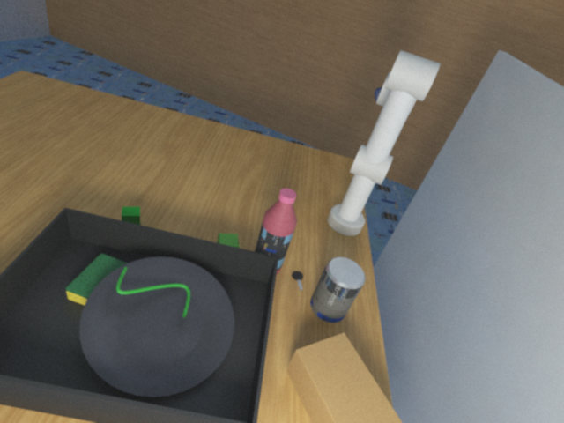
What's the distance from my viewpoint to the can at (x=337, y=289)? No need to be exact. 618 mm, roughly.
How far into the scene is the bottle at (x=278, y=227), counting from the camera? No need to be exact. Looks like 647 mm.
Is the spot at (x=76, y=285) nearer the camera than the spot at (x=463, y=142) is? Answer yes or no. Yes.
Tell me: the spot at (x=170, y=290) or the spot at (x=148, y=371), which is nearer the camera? Going with the spot at (x=148, y=371).
